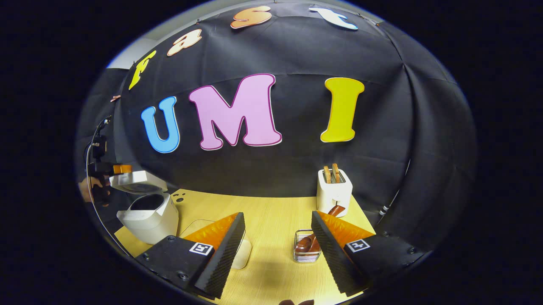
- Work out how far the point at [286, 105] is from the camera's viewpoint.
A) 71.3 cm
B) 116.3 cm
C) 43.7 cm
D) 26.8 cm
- C
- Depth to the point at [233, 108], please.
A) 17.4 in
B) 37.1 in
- A
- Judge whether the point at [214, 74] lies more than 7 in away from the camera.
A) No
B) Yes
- B
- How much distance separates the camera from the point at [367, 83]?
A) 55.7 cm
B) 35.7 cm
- B
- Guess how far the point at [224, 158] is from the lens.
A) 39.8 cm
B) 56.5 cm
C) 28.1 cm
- B
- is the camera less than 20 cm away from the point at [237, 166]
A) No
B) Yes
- A
